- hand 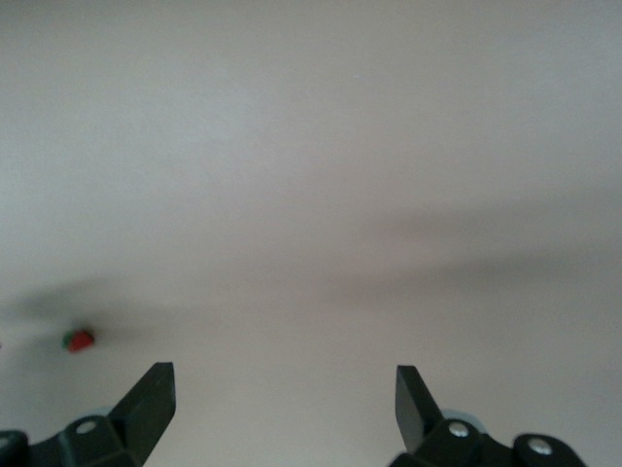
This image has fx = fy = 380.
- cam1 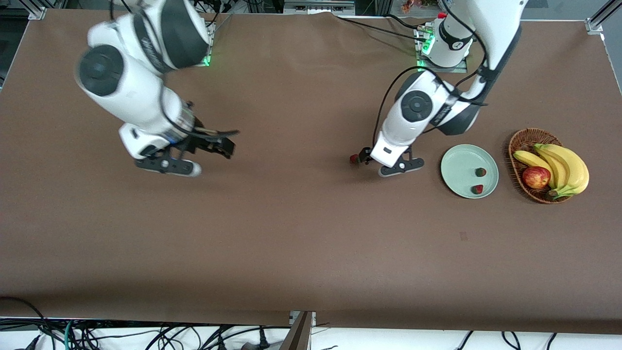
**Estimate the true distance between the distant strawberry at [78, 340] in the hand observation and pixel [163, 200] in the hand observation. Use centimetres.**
25.1 cm

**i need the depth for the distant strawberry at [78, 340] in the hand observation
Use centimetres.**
54.7 cm

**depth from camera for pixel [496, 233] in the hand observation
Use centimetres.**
46.6 cm

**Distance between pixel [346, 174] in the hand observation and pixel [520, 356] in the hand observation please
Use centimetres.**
33.4 cm

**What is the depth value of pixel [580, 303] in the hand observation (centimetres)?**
47.3 cm

